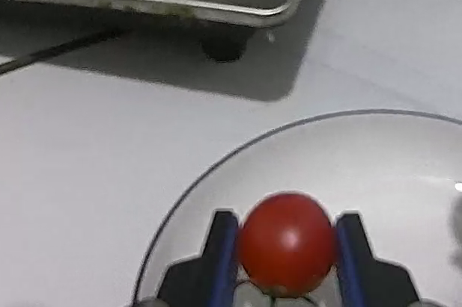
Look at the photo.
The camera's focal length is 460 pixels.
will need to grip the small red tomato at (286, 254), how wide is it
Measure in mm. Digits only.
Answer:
26
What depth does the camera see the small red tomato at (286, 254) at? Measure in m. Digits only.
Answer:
0.108
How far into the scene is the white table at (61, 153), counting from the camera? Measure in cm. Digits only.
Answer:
21.1
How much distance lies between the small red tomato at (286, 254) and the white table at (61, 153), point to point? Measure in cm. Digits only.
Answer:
15.3
